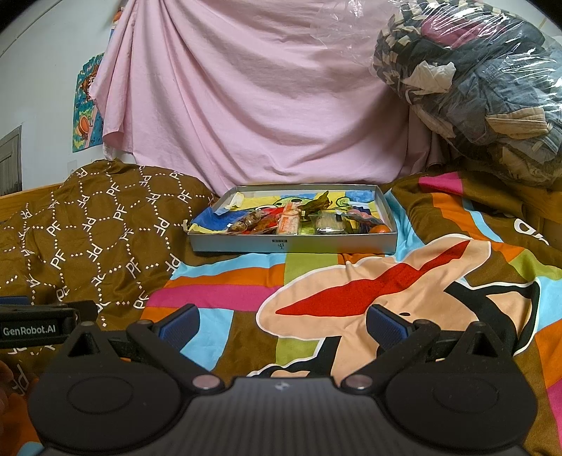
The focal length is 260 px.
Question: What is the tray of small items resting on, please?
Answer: A colourful patterned blanket

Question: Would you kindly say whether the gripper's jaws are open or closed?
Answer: The gripper's jaws are open.

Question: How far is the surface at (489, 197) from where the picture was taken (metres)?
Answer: Approx. 0.358 metres.

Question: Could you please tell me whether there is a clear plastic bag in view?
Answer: Yes, there is.

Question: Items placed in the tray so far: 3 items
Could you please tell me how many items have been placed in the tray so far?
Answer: 3 items

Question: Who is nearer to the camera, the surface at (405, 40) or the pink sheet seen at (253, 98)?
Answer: The surface at (405, 40).

